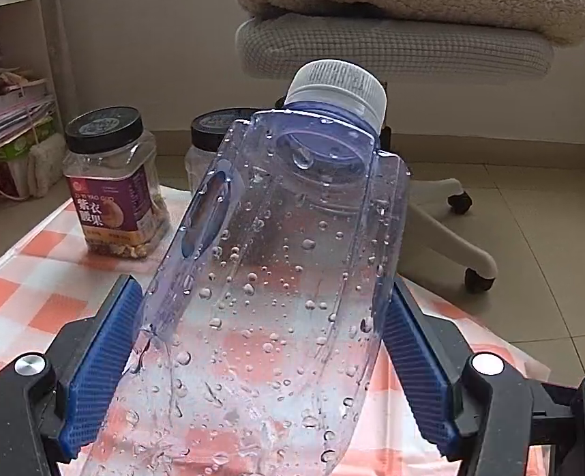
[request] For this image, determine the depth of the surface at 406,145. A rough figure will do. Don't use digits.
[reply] one hundred twenty-eight centimetres
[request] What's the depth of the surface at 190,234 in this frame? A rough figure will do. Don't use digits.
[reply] twelve centimetres
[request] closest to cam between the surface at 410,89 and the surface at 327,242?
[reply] the surface at 327,242
